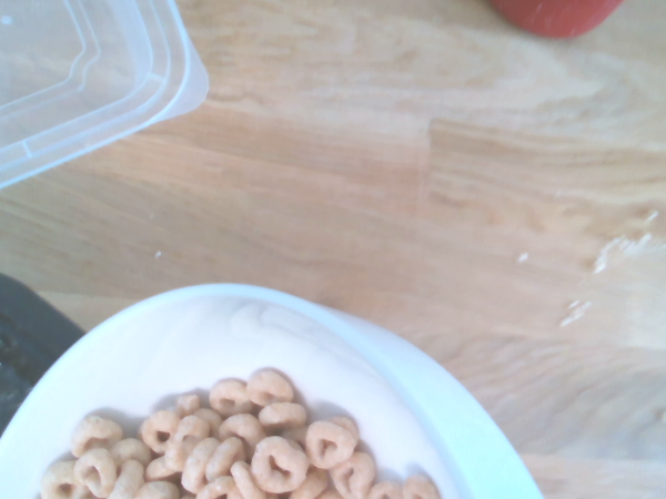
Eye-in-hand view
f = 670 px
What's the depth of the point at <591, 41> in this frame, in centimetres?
34.8
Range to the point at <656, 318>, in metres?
0.320
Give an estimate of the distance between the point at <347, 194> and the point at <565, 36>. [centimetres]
14.0
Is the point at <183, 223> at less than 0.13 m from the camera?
no
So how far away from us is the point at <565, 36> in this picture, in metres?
0.333
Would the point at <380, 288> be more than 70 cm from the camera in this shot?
no
